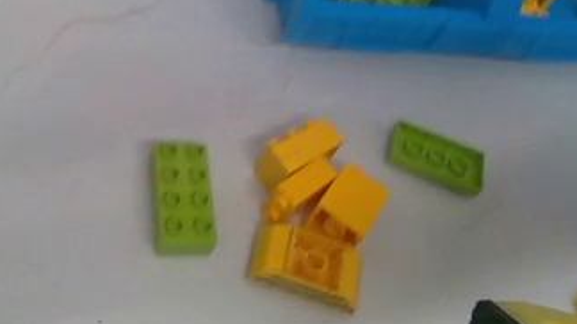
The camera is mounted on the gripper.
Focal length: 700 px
In top-left-origin pixel coordinates, is the y of the lime green lego at x=426, y=153 minus the y of the green brick at x=184, y=225 negative or positive?
Answer: negative
Going from the bottom of the image toward the top, which do you get to later: the lime green lego at x=426, y=153 or the green brick at x=184, y=225?
Answer: the lime green lego
If a gripper meant to grasp the leftmost of the lime green lego at x=426, y=153 or the yellow brick at x=310, y=180 in the image slipped onto the other one, which did it end up grasping?
Answer: the lime green lego
When passing the yellow brick at x=310, y=180 over to the lime green lego at x=426, y=153, does the object travel rightward in the photo?
Answer: yes
